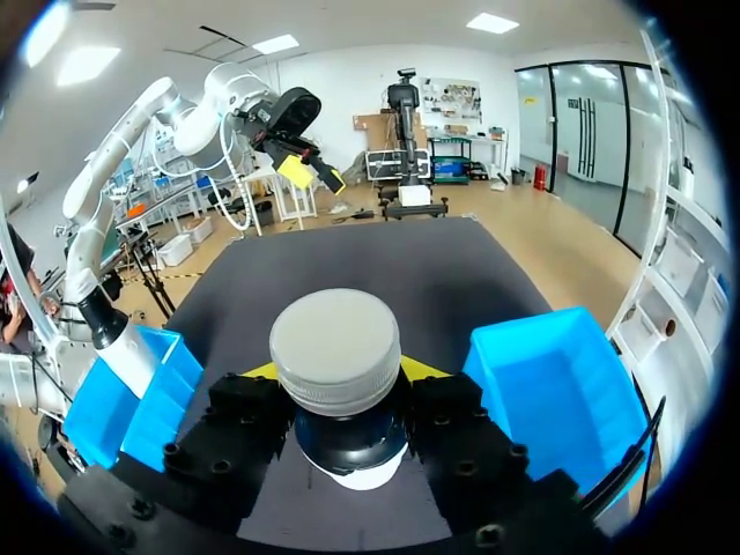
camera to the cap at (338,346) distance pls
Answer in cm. Approx. 7.0 centimeters.
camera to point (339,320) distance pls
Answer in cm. Approx. 7.7 centimeters.
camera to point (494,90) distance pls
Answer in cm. Approx. 296.2 centimeters.
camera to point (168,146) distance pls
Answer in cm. Approx. 319.5 centimeters.
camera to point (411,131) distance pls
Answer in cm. Approx. 203.1 centimeters.
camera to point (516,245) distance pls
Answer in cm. Approx. 181.4 centimeters.
